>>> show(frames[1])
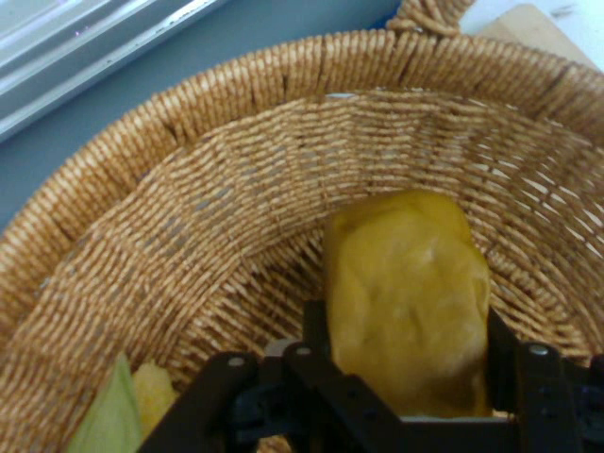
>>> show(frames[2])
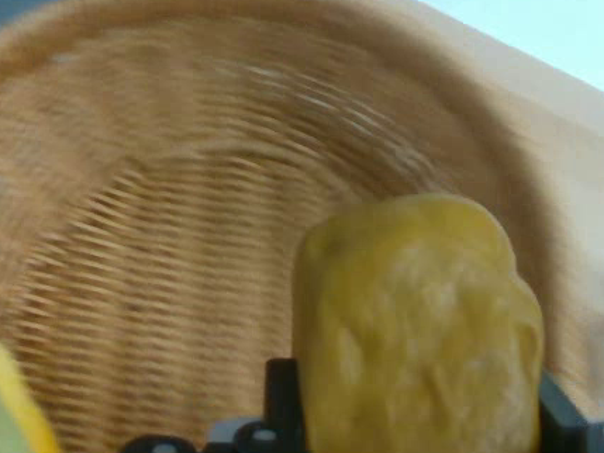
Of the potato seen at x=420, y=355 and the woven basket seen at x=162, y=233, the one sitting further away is the woven basket.
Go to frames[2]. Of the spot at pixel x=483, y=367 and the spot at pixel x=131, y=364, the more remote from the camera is the spot at pixel x=131, y=364.
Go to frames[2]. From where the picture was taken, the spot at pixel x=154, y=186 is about 372 mm away.
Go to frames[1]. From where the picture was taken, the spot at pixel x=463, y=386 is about 143 mm away.
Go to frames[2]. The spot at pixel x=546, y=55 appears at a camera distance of 419 mm.
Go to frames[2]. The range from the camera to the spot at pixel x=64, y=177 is 366 mm.
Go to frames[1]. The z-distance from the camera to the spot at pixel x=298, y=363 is 125 mm.
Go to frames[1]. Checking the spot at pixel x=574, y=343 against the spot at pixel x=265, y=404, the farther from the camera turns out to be the spot at pixel x=574, y=343.
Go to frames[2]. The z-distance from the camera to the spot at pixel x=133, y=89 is 364 mm.
